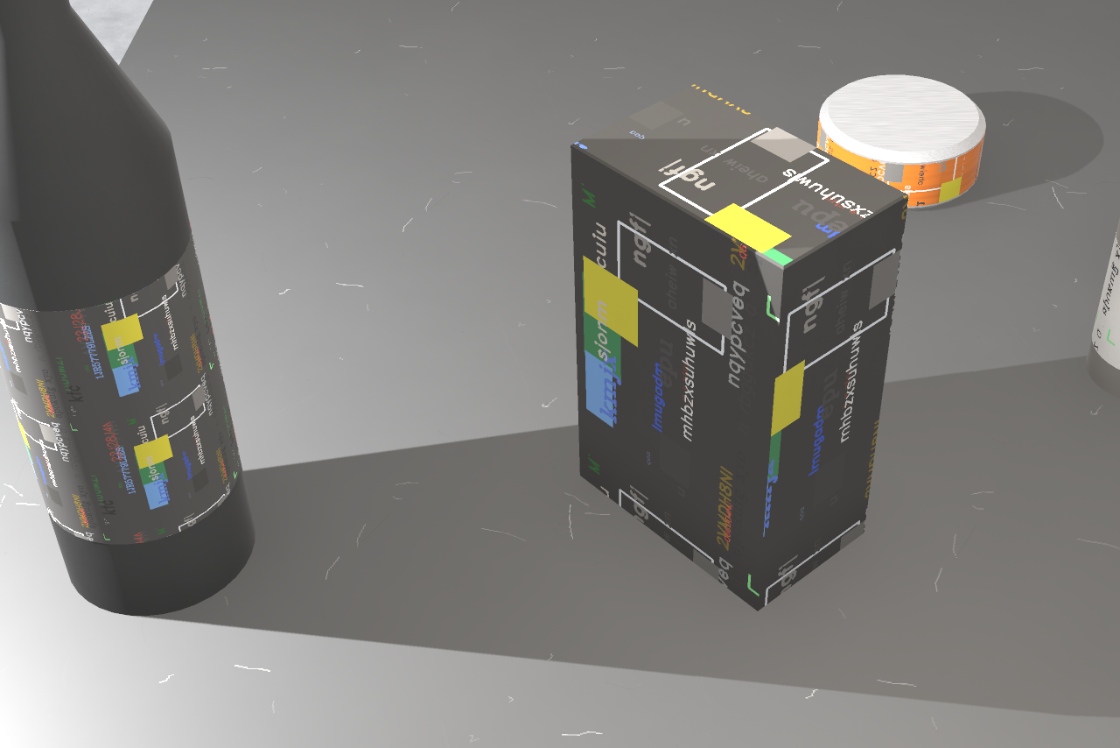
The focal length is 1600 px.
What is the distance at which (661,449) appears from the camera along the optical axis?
2.026ft

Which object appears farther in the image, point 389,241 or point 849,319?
point 389,241

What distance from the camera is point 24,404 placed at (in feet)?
1.851

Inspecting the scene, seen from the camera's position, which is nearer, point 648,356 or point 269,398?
point 648,356

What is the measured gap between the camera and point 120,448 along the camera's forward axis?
1.866 feet

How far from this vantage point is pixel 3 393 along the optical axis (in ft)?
2.395

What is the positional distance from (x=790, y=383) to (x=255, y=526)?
0.240 meters

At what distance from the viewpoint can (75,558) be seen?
614mm

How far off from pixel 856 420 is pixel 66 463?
0.289 metres

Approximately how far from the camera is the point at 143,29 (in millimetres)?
996

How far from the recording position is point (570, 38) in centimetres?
97.2

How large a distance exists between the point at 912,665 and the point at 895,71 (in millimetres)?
444

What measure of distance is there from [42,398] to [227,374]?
0.599 ft

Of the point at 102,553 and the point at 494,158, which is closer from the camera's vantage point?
the point at 102,553

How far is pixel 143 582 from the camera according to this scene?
613 millimetres

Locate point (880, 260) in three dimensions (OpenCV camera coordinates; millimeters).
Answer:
(110, -39, 550)

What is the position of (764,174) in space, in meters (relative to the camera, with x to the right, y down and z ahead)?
(0.071, -0.069, 0.553)
